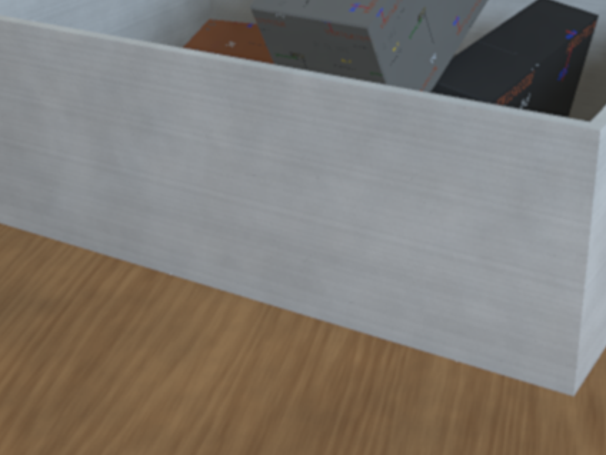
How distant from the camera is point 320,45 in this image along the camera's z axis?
0.513 meters

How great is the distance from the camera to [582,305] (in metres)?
0.453

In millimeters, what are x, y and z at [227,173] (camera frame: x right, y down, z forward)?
(-35, -25, 524)

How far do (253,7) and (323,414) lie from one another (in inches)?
7.43

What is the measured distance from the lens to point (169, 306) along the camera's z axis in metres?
0.544

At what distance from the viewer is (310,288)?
1.725ft

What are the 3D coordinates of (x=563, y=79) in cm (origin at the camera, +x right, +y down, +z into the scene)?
(15.2, -8.6, 65.2)

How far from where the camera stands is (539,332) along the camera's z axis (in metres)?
0.469

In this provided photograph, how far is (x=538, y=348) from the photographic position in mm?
472

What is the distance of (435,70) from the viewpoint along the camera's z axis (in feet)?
1.793

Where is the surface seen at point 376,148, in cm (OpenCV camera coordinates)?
(3.1, -3.4, 47.4)

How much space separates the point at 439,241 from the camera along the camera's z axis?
477 millimetres

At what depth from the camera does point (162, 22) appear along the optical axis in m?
0.815
